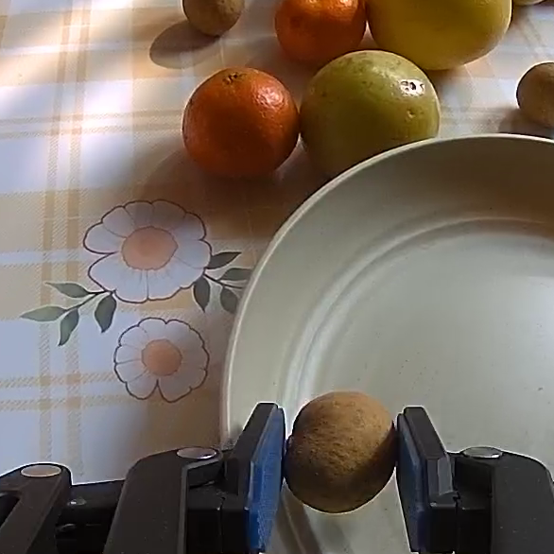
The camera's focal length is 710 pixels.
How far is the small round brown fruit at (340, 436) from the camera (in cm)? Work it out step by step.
Actual span: about 2.5 cm
Endpoints: (340, 391), (340, 512)
Apparent span = 512 - 391 = 121 px
Depth = focal length * actual span / apparent span = 710 * 2.5 / 121 = 14.7 cm
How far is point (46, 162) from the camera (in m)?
0.226
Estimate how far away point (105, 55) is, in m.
0.263
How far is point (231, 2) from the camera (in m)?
0.268
